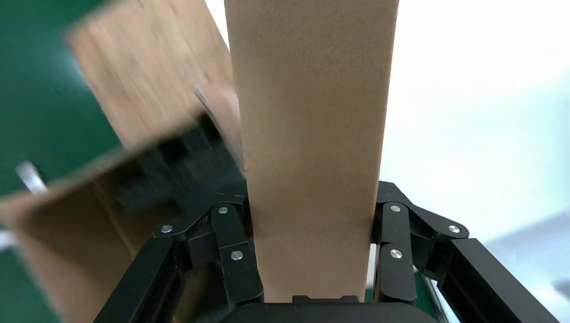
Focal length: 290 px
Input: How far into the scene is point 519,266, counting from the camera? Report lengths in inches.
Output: Around 34.8in.
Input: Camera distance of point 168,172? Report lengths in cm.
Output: Around 50.7cm.
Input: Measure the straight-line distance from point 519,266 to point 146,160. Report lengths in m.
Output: Around 1.074m.
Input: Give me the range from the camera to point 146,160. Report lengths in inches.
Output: Around 20.0in.
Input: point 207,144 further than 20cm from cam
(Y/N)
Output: Y.
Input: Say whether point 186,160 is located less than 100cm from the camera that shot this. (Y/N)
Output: Y.
